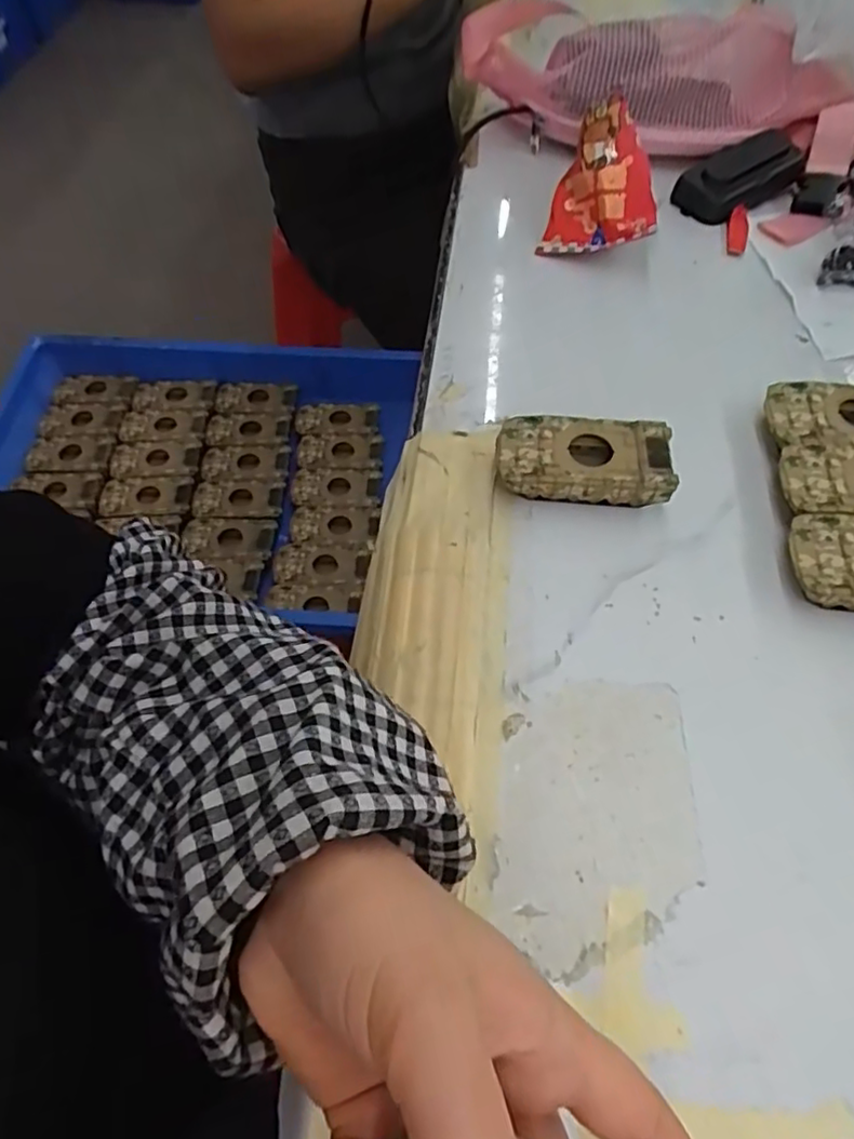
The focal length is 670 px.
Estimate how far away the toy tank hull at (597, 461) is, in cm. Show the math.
Endpoints: (495, 457), (673, 466)
Real size ≈ 10.3 cm
Apparent size = √((673 − 495)² + (466 − 457)²) = 178 px
Distance from the camera = focal length × real size / apparent size = 670 × 10.3 / 178 = 38.8 cm
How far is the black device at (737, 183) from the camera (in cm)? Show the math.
Endpoints: (678, 208), (799, 148)
Real size ≈ 11.0 cm
Apparent size = √((799 − 678)² + (208 − 148)²) = 135 px
Distance from the camera = focal length × real size / apparent size = 670 × 11.0 / 135 = 54.6 cm
